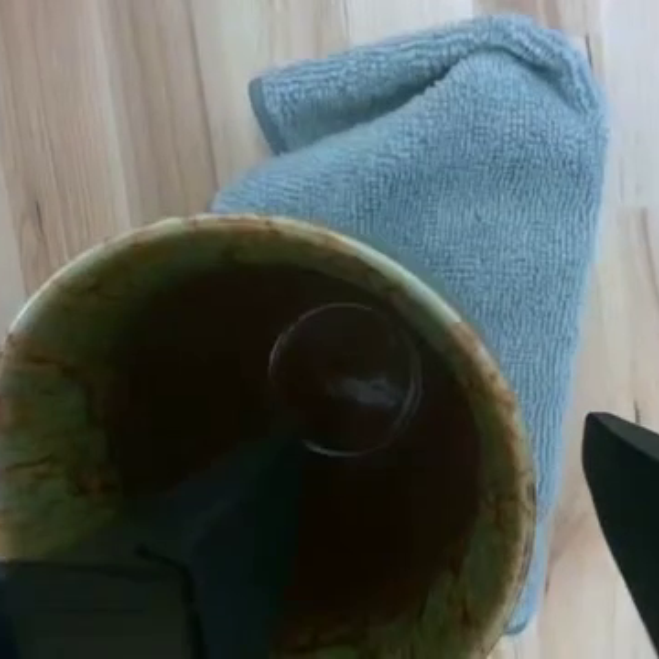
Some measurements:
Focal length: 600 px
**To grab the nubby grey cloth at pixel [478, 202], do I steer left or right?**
right

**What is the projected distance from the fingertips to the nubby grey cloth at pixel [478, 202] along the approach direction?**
about 97 mm

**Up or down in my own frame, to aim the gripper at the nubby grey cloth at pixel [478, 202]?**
up

